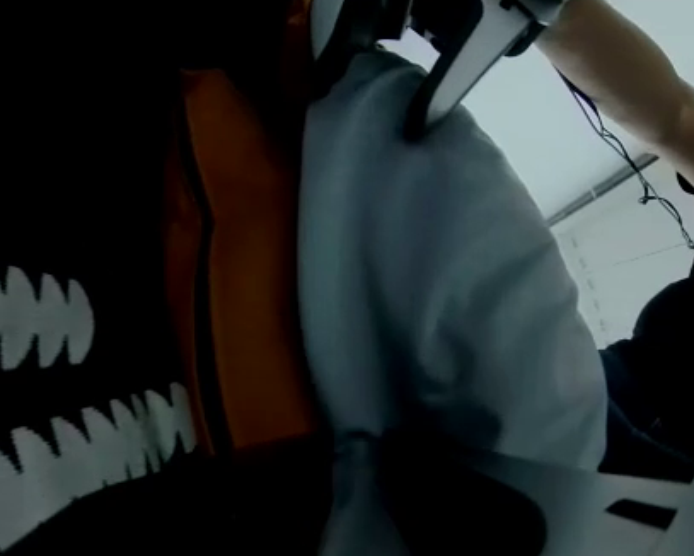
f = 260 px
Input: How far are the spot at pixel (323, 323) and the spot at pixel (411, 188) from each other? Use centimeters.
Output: 7.6 cm
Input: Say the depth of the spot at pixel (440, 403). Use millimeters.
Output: 101 mm
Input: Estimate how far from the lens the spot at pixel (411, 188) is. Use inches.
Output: 4.7 in
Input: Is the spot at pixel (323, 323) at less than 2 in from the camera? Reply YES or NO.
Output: NO
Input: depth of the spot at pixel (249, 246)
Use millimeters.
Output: 135 mm
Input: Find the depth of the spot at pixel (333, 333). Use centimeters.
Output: 11.5 cm
